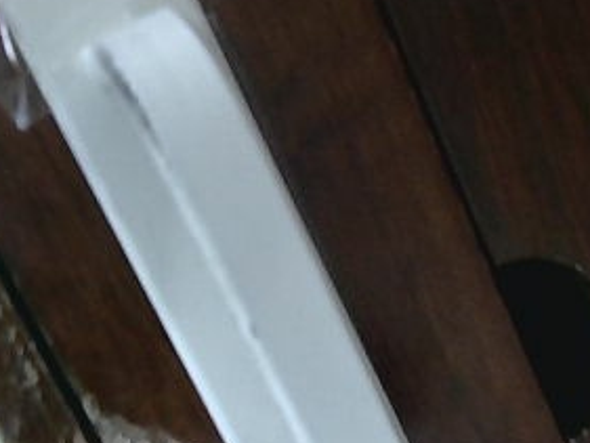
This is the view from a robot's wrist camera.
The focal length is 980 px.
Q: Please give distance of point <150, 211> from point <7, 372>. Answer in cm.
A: 3.8 centimeters.
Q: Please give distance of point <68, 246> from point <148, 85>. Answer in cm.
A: 4.0 centimeters.
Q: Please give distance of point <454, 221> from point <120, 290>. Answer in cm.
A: 6.2 centimeters.
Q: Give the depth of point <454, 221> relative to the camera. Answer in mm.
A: 182 millimeters.
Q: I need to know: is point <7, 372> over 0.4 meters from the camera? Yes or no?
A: No.
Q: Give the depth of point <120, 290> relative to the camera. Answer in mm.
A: 167 millimeters.
